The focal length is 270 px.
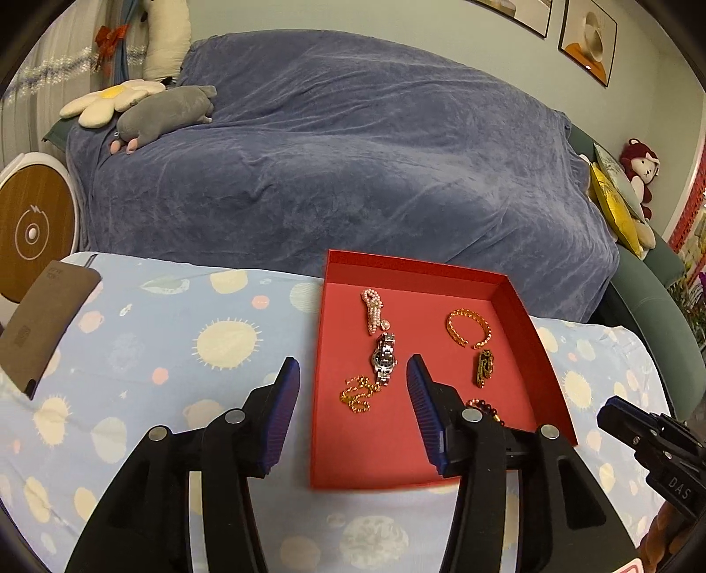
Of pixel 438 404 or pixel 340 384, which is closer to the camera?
pixel 438 404

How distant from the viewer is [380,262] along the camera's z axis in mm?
313

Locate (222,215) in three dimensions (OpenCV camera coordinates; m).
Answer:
(-0.370, -0.227, 0.676)

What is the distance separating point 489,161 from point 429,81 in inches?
16.74

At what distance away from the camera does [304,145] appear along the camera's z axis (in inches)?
28.18

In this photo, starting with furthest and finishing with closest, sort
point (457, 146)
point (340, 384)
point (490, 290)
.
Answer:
point (457, 146) > point (490, 290) > point (340, 384)

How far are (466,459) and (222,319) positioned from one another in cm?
26.5

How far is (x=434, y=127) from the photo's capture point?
2.856ft

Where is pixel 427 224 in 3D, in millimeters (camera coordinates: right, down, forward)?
(196, -194, 697)

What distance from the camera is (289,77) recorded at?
82.7 centimetres

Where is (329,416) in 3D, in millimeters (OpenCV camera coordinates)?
(-21, 102, 216)

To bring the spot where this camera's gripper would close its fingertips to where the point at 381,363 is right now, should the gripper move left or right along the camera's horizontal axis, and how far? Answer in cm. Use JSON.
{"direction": "right", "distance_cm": 2.6}

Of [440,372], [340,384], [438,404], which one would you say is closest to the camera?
[438,404]

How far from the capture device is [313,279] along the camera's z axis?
0.337 metres

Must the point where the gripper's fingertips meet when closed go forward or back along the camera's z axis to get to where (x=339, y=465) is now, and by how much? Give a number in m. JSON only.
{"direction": "forward", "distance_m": 0.057}

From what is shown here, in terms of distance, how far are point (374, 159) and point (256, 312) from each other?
598 mm

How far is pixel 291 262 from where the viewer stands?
754 mm

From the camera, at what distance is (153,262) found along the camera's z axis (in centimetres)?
29.8

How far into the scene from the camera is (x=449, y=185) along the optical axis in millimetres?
689

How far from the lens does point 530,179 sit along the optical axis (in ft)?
2.893

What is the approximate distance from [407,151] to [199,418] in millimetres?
912

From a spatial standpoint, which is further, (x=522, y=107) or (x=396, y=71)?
(x=522, y=107)

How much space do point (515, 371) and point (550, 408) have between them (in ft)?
0.228

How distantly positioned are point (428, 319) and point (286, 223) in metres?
0.514

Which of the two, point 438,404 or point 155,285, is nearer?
point 438,404

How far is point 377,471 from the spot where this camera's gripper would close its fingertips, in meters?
0.122

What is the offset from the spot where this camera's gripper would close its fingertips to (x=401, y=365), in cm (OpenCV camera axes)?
(4.7, 3.4, 13.5)
